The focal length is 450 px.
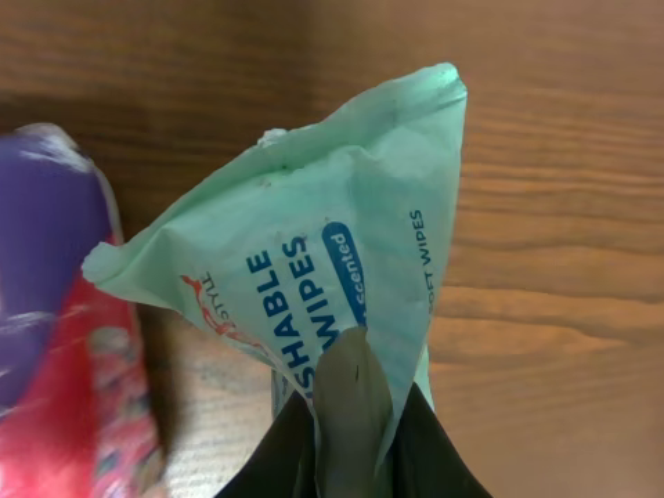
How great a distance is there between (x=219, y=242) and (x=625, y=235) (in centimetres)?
23.1

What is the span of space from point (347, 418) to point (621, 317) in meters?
0.219

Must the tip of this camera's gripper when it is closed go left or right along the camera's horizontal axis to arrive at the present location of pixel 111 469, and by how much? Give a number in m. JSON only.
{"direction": "left", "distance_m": 0.055}

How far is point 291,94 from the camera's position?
0.176 meters

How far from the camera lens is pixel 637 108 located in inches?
9.04

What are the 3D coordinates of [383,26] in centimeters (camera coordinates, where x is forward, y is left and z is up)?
(18.8, -2.2, 9.3)

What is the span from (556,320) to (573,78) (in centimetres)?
12.0

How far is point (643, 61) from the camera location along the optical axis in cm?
23.1

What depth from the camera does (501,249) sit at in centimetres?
20.4

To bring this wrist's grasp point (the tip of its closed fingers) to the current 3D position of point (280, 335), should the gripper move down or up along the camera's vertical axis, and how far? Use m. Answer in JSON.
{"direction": "up", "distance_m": 0.021}

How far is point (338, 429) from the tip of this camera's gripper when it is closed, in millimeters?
30

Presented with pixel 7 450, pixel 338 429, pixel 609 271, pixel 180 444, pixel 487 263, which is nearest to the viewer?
pixel 338 429

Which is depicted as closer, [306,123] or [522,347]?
[306,123]

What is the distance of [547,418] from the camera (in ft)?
0.695

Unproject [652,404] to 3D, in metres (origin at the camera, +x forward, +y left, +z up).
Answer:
(0.233, -0.173, -0.084)

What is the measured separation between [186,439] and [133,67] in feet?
0.440

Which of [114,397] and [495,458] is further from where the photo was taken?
[495,458]

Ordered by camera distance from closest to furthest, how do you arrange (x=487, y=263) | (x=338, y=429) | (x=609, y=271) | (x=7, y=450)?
1. (x=338, y=429)
2. (x=7, y=450)
3. (x=487, y=263)
4. (x=609, y=271)

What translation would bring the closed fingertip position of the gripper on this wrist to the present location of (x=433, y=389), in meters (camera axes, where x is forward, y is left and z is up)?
(0.099, -0.041, -0.027)

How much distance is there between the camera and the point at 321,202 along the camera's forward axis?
0.255 ft

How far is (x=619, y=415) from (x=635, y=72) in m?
0.181

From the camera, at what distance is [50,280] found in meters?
0.103

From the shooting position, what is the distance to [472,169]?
0.656 ft

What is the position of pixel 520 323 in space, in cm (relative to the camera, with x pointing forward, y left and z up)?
(20.7, -8.9, -3.5)

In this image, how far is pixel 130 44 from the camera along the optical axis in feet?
0.523

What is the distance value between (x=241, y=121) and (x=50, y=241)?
86 mm
